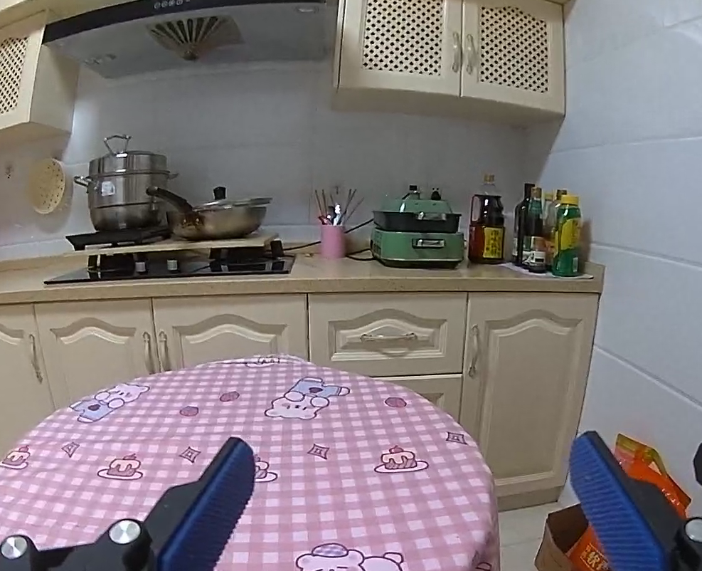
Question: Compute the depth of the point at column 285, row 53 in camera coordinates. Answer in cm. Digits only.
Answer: 143.2

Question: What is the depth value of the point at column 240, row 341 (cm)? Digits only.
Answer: 107.4

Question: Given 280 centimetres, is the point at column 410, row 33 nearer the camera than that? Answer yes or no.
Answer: Yes

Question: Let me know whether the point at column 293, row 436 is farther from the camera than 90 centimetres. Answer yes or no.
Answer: No

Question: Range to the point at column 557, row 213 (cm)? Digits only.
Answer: 115.6

